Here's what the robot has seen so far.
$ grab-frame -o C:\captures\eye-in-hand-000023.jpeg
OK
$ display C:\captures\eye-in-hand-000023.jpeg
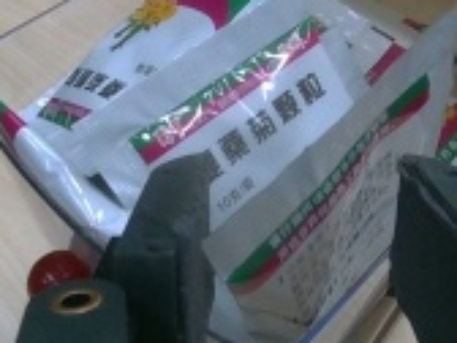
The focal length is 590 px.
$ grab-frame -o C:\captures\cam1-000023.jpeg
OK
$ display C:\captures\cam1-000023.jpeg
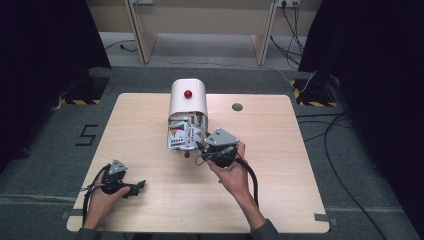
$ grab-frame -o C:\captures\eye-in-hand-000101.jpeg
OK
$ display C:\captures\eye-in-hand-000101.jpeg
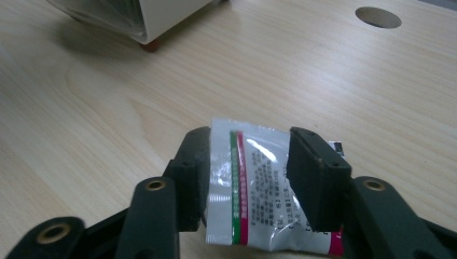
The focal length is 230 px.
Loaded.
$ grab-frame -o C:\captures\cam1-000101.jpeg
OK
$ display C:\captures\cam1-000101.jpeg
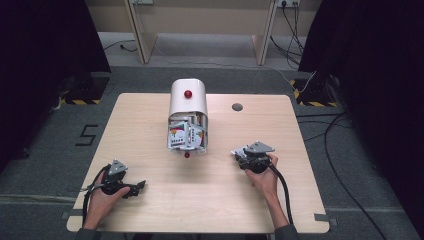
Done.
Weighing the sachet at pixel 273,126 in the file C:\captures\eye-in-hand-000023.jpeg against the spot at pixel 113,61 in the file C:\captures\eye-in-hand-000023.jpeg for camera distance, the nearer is the sachet at pixel 273,126 in the file C:\captures\eye-in-hand-000023.jpeg.
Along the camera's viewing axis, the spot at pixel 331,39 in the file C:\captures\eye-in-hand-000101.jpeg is 22.5 centimetres out.
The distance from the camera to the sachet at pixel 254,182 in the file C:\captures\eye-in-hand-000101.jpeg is 11.7 centimetres.
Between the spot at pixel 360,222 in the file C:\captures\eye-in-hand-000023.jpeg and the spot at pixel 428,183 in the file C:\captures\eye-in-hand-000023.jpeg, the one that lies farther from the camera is the spot at pixel 360,222 in the file C:\captures\eye-in-hand-000023.jpeg.
